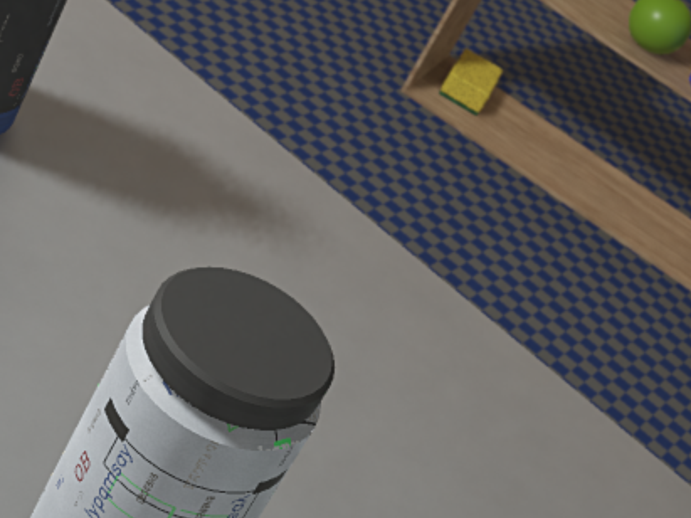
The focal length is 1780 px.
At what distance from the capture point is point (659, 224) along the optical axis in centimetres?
250.1

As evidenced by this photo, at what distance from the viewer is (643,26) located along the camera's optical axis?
7.583 feet

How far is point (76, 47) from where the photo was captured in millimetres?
951

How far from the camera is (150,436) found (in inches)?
23.76

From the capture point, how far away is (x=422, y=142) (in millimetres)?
2389

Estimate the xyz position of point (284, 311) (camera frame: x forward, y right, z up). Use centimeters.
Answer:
(63.4, -2.1, -1.9)

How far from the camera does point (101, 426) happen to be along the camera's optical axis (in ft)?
2.037

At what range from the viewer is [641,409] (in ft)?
6.999

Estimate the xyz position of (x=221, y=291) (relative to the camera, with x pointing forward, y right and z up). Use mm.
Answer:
(626, -44, -11)

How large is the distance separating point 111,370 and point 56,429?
0.377ft

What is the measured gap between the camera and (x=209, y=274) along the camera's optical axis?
0.630 meters
